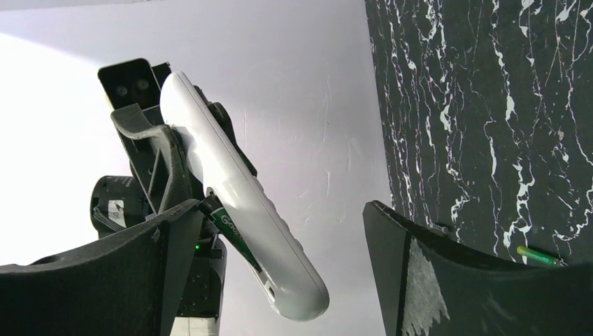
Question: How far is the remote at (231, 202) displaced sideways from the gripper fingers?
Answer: left: 0.8 inches

